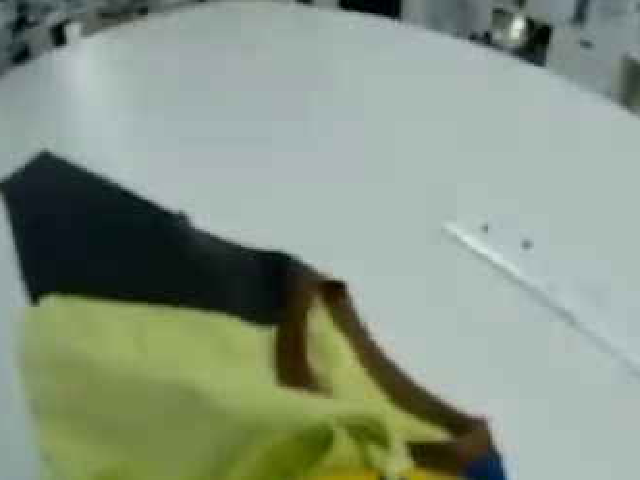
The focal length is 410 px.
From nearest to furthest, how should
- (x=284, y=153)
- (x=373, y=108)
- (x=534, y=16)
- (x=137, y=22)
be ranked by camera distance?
(x=284, y=153)
(x=373, y=108)
(x=137, y=22)
(x=534, y=16)

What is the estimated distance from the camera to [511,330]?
0.232m

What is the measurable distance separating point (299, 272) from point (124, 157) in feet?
0.962

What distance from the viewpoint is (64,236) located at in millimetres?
313

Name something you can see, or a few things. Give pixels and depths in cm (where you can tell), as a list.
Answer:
- thin clear ruler-like strip [596,328]
- garment [162,400]: 17.3 cm

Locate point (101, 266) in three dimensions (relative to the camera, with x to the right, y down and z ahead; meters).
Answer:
(-0.169, 0.016, 0.279)

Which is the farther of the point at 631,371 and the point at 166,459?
the point at 631,371

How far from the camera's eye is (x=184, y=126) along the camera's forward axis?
46.7cm

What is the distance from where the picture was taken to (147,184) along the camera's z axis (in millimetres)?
373

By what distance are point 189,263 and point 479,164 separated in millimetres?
291

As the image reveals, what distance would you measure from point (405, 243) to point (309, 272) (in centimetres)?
8.2

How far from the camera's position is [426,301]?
254 mm

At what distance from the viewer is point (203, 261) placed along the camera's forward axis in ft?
0.906

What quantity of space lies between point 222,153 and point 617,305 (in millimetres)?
390

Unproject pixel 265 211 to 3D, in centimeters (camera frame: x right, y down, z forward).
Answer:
(-4.5, -2.4, 33.0)

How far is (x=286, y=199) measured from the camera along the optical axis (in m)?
0.341

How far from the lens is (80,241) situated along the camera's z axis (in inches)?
12.02

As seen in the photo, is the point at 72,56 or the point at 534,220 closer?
the point at 534,220
